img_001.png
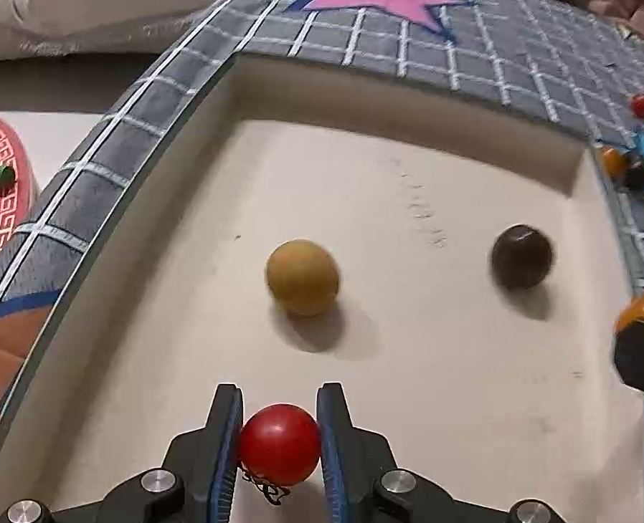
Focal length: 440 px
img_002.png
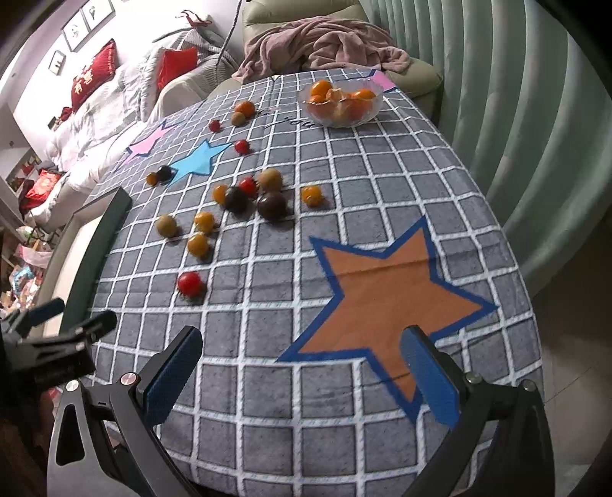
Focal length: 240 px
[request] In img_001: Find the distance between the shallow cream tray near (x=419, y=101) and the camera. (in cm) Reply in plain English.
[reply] The range from the camera to the shallow cream tray near (x=419, y=101) is 22.6 centimetres.
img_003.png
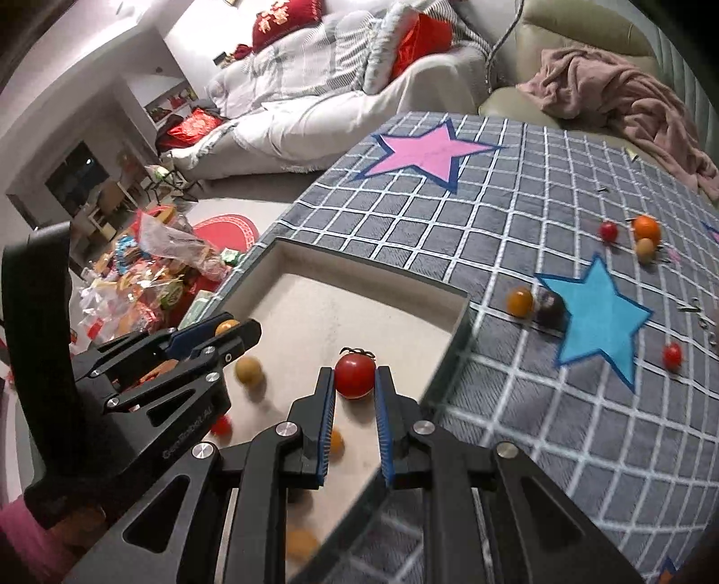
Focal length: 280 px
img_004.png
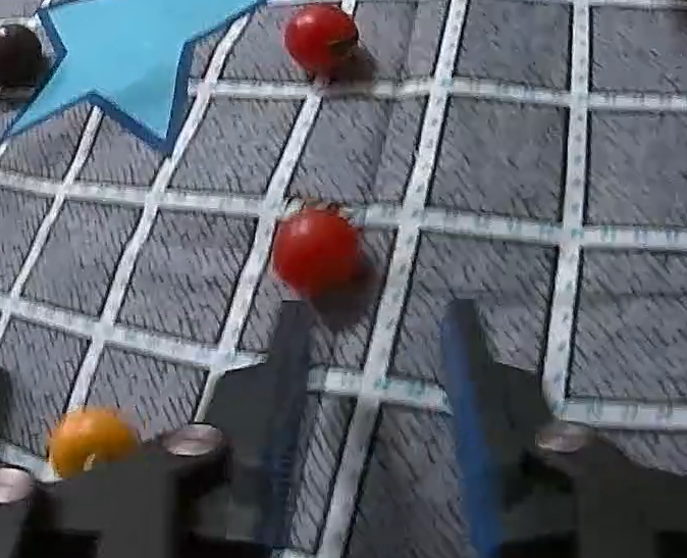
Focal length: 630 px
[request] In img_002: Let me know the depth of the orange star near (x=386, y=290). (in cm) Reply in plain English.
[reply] Relative to the camera, the orange star near (x=386, y=290) sits at a depth of 16.2 centimetres.
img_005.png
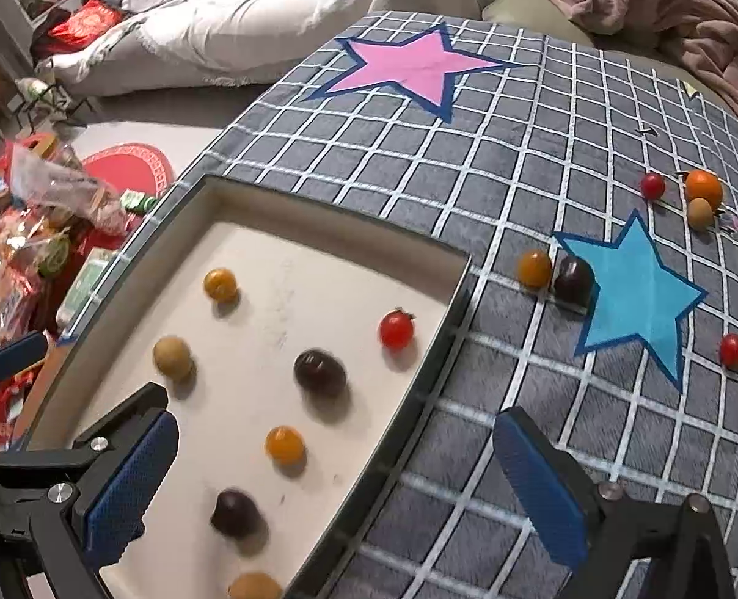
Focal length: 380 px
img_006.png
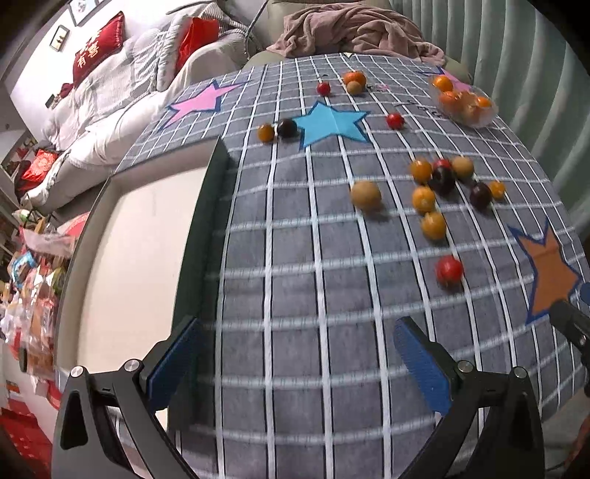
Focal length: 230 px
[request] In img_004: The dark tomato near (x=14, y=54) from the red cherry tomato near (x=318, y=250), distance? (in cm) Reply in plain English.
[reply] The actual distance between the dark tomato near (x=14, y=54) and the red cherry tomato near (x=318, y=250) is close to 16.6 centimetres.
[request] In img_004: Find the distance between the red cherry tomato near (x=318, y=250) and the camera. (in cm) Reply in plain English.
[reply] The image puts the red cherry tomato near (x=318, y=250) at a depth of 14.5 centimetres.
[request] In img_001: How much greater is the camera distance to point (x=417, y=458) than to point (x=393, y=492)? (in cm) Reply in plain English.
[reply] How much farther point (x=417, y=458) is than point (x=393, y=492) from the camera: 6.2 centimetres.
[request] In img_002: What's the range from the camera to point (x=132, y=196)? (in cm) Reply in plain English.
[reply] The image puts point (x=132, y=196) at a depth of 32.5 centimetres.
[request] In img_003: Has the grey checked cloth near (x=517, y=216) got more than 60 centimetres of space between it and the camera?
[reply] no
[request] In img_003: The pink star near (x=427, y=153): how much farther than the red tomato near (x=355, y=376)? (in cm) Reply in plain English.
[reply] The front-to-back separation from the red tomato near (x=355, y=376) back to the pink star near (x=427, y=153) is 24.3 centimetres.
